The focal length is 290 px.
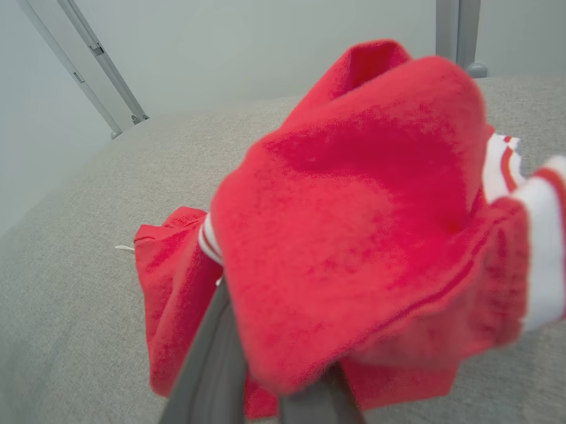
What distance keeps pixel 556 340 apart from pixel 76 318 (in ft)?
1.030

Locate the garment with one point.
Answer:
(345, 235)

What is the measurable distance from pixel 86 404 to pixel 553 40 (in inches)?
30.36

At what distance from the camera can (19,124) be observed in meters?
0.715

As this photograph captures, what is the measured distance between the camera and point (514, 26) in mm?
500

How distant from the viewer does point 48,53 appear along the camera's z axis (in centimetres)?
75.7

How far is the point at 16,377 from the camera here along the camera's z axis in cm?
22.3

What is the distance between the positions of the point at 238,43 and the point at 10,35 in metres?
0.628

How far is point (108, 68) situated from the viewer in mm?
899

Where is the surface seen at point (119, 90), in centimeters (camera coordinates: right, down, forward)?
(-56.4, -42.4, 94.3)

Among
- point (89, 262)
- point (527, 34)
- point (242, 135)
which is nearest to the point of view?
point (89, 262)

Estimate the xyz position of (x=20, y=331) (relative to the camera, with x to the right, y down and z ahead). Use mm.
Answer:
(-256, 118, 251)

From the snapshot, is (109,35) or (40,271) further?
(109,35)

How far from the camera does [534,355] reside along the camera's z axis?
13.1cm

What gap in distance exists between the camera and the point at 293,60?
2.225 feet

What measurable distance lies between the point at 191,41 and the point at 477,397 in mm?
879

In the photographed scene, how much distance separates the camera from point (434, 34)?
541 mm

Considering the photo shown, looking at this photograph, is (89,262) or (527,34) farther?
(527,34)
